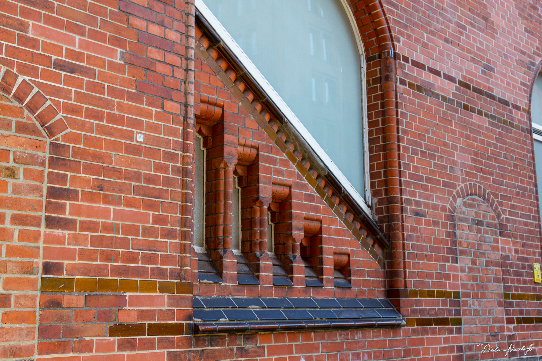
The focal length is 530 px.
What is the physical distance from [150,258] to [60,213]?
0.67 m

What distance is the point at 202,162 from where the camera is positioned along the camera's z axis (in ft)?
14.5

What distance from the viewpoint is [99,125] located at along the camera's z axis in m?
3.43

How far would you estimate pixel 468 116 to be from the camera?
662 cm

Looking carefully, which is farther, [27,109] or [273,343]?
[273,343]

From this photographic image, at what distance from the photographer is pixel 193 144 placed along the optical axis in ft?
12.9

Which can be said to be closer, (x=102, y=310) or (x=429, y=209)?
(x=102, y=310)

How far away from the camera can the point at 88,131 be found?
338 centimetres

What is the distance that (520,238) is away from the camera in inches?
277

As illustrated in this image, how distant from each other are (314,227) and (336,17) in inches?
100.0

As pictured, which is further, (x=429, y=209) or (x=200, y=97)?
(x=429, y=209)

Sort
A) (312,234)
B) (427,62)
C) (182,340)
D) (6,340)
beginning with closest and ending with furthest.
(6,340) → (182,340) → (312,234) → (427,62)

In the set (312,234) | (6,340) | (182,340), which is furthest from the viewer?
(312,234)

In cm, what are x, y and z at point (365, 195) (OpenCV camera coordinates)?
(105, 16, 585)

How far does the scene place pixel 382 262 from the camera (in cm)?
557

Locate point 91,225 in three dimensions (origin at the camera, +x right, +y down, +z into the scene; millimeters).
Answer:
(-1120, 280, 3295)

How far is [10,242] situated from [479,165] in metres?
5.51

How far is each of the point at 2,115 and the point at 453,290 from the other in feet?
15.9

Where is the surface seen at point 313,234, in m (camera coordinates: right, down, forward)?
(0.41, 0.51, 5.04)

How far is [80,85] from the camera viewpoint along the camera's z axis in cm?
338

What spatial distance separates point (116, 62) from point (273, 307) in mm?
2261

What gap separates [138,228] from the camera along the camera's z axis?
3.51 m

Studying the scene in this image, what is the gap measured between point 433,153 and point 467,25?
198 centimetres
